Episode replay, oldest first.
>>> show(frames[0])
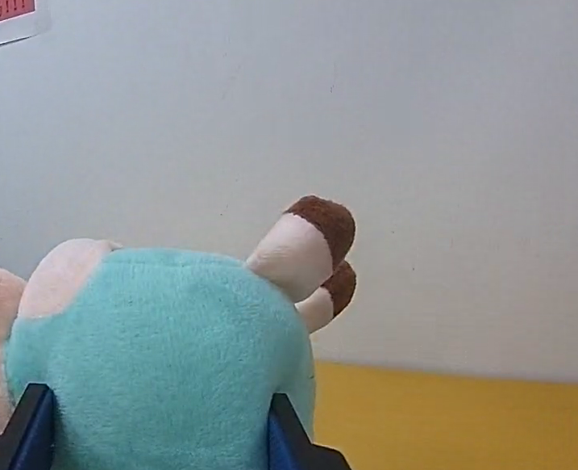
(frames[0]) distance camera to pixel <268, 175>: 33.6 inches
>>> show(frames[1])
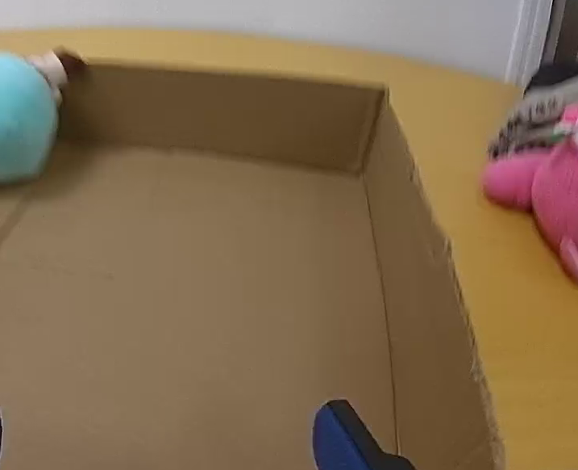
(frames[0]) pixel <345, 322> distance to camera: 35.2 inches
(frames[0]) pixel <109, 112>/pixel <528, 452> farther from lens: pixel <109, 112>
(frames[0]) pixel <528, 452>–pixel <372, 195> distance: 18.9 inches
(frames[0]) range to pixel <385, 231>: 33.0 inches
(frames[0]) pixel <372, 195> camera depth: 32.6 inches
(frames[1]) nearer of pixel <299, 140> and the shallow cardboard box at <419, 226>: the shallow cardboard box at <419, 226>
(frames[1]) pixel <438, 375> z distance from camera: 7.9 inches
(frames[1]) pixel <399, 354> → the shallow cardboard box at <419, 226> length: 2.6 inches
